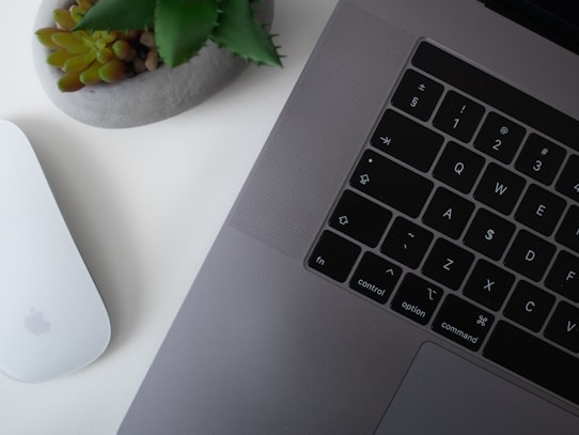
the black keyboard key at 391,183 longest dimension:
3 cm.
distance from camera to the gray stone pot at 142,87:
40 cm.
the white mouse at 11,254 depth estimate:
42 cm.
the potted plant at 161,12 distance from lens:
36 cm.
